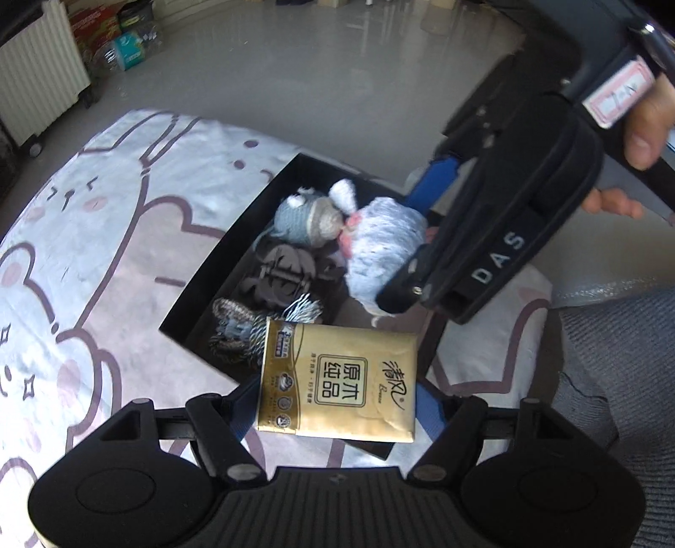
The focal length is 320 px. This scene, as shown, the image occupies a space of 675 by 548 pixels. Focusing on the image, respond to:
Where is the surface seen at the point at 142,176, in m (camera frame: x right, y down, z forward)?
(-0.255, -0.172, 0.331)

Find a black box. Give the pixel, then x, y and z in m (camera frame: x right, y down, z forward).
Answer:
(236,236), at (-0.080, -0.056, 0.240)

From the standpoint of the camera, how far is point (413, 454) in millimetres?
238

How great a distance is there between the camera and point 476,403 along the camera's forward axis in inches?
3.64

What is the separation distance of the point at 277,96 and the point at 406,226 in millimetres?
739

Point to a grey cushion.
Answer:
[612, 358]

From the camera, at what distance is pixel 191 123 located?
377mm

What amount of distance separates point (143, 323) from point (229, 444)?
245 millimetres

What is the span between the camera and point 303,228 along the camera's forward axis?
0.839ft

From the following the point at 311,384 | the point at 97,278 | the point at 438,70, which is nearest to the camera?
the point at 311,384

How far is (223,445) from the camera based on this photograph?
70 millimetres

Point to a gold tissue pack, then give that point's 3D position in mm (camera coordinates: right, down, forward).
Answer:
[338, 384], at (1, 33, 132)

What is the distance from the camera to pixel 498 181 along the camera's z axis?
83 millimetres

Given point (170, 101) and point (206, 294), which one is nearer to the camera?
point (206, 294)

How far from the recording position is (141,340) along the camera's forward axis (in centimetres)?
25.3

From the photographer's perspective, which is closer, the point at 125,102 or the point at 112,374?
the point at 112,374

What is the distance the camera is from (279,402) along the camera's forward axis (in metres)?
0.13

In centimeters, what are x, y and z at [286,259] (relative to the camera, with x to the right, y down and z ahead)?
(-3.8, -3.6, 23.5)

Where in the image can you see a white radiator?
(38,84)

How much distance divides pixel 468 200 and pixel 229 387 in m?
0.23

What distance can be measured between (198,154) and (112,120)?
2.274 feet
